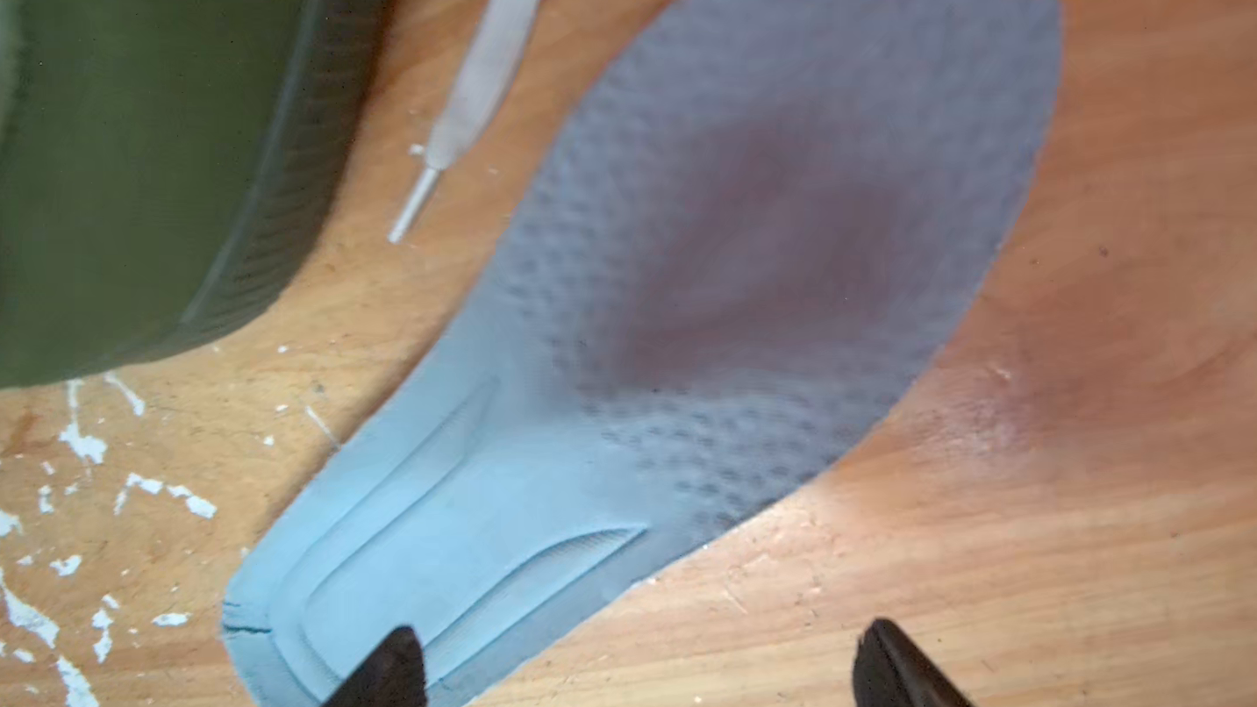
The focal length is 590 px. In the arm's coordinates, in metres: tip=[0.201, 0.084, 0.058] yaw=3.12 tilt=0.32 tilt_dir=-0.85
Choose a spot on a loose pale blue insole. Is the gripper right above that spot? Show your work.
Loose pale blue insole: pixel (732, 217)
Where the gripper would land: (688, 520)
Offset right in the picture ≈ 0.007 m
Offset up in the picture ≈ 0.062 m
Picture right, in the arm's axes = (cos(yaw), sin(yaw)) = (cos(3.12), sin(3.12)) = (-1.000, 0.022)
Picture up, in the arm's axes = (-sin(yaw), cos(yaw)) = (-0.022, -1.000)
Move = offset right × picture right + offset up × picture up = 0.007 × (-1.000, 0.022) + 0.062 × (-0.022, -1.000) = (-0.008, -0.062) m
New position = tip + move = (0.201, 0.084) + (-0.008, -0.062) = (0.193, 0.022) m
Length of the move = √((-0.008)² + (-0.062)²) = 0.063 m
Lined up (within 0.02 m)? 0.063 ≥ 0.02, so no
